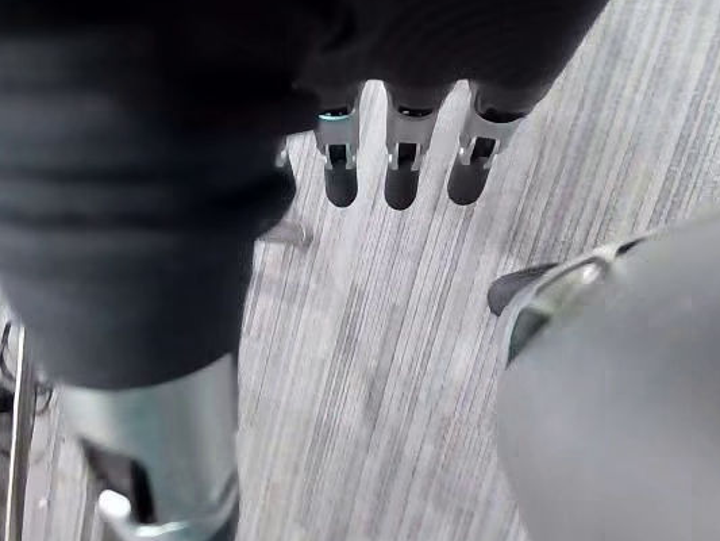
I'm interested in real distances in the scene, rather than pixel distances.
Between the spot at (339, 437) and the spot at (476, 175), the distance is 58.1 centimeters.
Comparing how far the spot at (442, 37) and the spot at (608, 395) are from the camera, the nearer is the spot at (442, 37).
The spot at (280, 249) sits 70.0 centimeters from the camera.
Of the spot at (476, 175) and the spot at (301, 203), the lower depth value goes to the spot at (476, 175).
